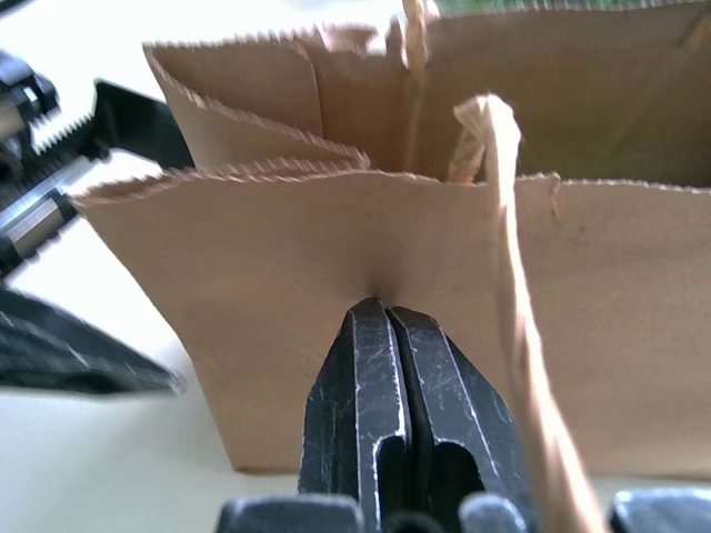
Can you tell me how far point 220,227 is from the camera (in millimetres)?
91

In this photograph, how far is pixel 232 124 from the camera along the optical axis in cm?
10.3

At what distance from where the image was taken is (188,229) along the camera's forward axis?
91mm

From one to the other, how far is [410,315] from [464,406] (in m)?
0.03

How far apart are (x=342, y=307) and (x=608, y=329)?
0.204 feet

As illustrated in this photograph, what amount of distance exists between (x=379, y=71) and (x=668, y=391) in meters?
0.11

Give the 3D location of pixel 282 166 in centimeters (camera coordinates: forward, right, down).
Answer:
(9.2, -1.4, -2.1)

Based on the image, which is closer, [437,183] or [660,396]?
[437,183]

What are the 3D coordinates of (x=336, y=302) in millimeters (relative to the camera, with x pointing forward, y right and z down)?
(102, -3, 8)

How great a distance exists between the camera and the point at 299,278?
0.10 meters

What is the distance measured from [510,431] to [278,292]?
0.06m

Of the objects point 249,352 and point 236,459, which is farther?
point 236,459

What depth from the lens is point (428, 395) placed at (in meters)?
0.06

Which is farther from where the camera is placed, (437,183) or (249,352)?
(249,352)

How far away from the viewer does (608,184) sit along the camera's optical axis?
0.265ft

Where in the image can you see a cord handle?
[500,222]

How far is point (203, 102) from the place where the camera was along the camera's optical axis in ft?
0.34

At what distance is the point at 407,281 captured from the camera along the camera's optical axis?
0.322ft
